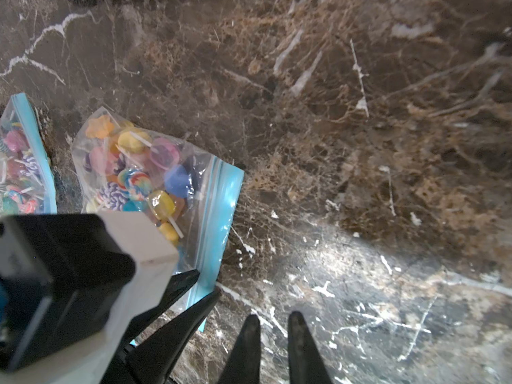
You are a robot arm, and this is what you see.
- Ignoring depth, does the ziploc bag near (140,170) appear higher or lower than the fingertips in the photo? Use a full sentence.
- In the photo, the ziploc bag near (140,170) appears higher than the fingertips.
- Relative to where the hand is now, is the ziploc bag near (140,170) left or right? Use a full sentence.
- To grasp the ziploc bag near (140,170), the jaws have to slide left.
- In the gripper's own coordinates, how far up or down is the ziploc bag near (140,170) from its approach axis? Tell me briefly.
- It's 2.4 cm up in the gripper's frame.
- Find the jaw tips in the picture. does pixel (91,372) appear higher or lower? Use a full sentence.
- Pixel (91,372) is lower in the picture.
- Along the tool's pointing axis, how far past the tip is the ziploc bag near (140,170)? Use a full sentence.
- In the pointing direction, the distance still to close between the jaws and the ziploc bag near (140,170) is 10.6 cm.
